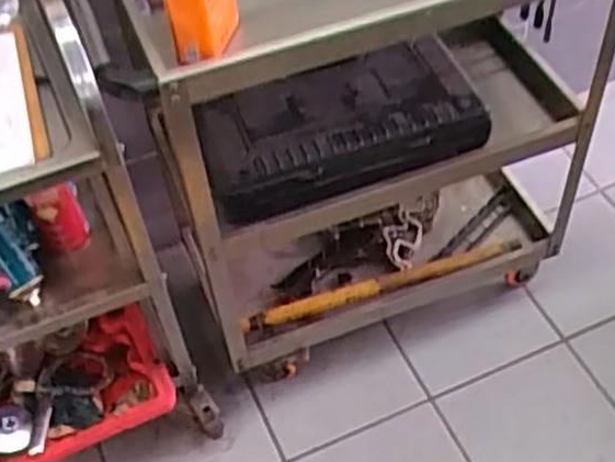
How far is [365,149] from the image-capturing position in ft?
4.487

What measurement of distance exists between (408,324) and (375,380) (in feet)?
0.431

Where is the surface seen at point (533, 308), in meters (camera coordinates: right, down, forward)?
(0.468, 0.161, 1.739)

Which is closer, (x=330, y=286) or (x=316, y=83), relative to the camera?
(x=316, y=83)

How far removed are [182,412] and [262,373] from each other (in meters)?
0.176

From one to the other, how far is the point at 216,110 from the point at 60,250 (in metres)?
0.350

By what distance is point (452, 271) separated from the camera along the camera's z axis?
1.659 metres

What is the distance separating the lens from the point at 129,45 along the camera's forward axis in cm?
122.4

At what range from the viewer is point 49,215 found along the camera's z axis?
1289 mm

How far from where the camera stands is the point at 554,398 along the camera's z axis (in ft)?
5.240

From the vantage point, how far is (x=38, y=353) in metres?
1.509

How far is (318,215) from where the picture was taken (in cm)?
135.4

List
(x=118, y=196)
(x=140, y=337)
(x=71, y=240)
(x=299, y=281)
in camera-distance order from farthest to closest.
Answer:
(x=299, y=281)
(x=140, y=337)
(x=71, y=240)
(x=118, y=196)

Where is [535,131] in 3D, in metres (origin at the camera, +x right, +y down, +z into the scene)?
(0.379, -0.166, 1.401)

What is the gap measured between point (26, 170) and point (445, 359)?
0.957 metres

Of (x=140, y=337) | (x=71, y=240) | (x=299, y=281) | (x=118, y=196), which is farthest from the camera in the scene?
(x=299, y=281)

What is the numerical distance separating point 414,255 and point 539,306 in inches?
11.54

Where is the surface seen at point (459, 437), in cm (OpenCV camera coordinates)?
(28.6, 38.6, 156.7)

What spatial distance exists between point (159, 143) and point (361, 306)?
0.486 metres

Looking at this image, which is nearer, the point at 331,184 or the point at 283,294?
the point at 331,184

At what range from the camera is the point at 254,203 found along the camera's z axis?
4.432 ft

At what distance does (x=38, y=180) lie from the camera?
1054 mm

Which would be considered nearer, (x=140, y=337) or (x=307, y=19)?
(x=307, y=19)
